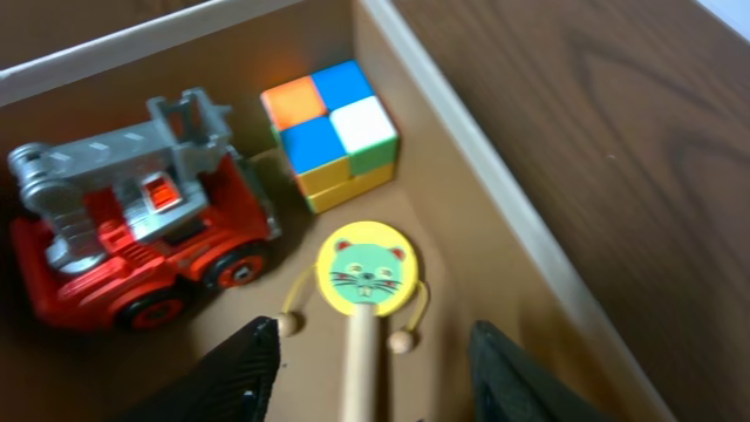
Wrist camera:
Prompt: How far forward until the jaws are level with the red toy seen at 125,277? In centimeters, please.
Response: About 4.4 cm

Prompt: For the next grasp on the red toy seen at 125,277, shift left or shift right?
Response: Left

